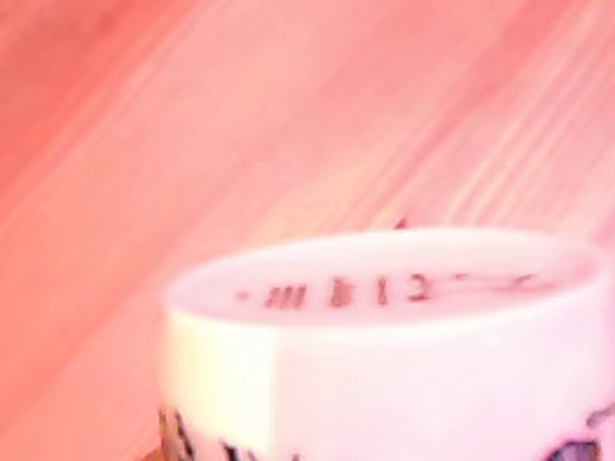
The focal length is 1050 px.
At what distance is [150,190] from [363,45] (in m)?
0.08

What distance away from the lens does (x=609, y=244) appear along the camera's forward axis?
0.967 ft

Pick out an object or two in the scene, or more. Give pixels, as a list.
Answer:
- cup [391, 356]

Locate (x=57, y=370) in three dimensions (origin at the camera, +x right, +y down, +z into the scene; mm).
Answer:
(-69, 39, 296)

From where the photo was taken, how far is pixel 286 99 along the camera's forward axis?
32.1cm

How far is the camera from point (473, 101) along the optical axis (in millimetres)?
316

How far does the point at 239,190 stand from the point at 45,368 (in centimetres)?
7.4

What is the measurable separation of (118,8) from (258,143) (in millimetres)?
64

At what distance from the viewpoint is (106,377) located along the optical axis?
29.5 centimetres

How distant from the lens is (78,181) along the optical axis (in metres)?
0.32

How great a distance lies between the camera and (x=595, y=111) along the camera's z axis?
311 millimetres

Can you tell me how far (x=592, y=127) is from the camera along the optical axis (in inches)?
12.19

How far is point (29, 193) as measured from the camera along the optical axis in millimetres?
317

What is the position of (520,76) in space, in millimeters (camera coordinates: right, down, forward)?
(64, -46, 317)

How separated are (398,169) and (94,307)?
0.314ft
